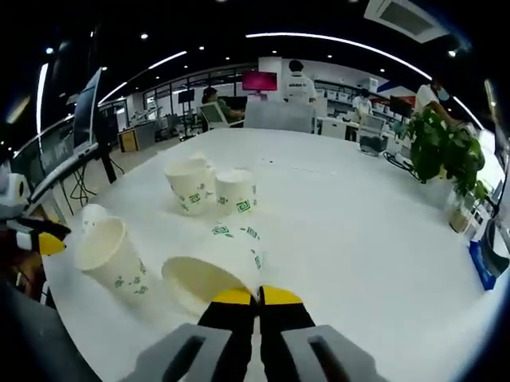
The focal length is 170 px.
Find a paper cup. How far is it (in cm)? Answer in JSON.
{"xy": [236, 189], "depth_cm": 20.8}
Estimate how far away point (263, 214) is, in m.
0.287
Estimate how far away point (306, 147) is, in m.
0.656
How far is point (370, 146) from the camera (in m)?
0.637
